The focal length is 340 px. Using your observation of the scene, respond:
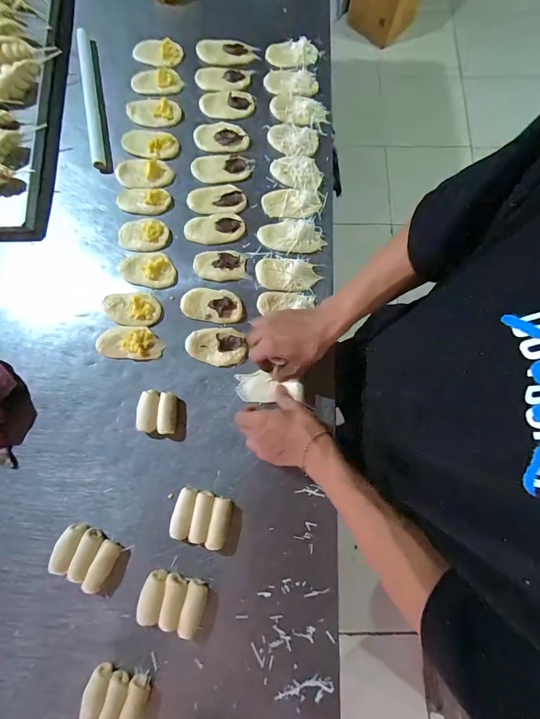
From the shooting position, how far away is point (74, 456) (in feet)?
1.700

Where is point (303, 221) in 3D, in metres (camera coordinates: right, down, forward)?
(0.056, -0.229, 0.566)

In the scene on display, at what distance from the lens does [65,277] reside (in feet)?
1.840

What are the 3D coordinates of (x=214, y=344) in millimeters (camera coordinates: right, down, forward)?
(-87, -24, 538)

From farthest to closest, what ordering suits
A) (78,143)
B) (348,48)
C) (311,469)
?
(348,48), (78,143), (311,469)

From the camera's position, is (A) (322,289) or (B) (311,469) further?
(A) (322,289)

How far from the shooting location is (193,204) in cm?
58.1

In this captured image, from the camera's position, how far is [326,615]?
0.470 m

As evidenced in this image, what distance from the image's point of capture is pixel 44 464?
1.695ft

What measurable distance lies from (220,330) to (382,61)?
5.961ft

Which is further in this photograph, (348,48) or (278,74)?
(348,48)

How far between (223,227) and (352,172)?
4.009ft

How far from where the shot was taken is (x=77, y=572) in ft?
1.505

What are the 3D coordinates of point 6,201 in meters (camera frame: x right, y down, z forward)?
(-0.456, -0.274, 0.590)

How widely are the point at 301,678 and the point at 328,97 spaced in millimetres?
938

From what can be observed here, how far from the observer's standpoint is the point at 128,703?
1.429ft

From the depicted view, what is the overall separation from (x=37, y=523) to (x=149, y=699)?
11.07 inches

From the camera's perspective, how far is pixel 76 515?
0.499 metres

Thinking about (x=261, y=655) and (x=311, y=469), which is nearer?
(x=311, y=469)

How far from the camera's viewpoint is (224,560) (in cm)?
48.4

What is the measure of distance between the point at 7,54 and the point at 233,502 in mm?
861

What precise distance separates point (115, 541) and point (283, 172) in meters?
0.643

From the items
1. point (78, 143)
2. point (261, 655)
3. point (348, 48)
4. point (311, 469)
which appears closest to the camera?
point (311, 469)
